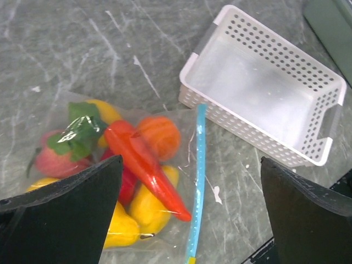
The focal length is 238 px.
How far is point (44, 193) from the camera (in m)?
0.086
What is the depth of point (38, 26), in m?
0.427
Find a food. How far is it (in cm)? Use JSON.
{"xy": [133, 159], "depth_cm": 32.0}
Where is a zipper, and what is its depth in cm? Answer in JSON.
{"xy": [199, 165], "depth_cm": 38.5}
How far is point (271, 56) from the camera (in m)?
0.515
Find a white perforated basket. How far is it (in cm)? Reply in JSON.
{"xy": [265, 105], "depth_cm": 51.2}
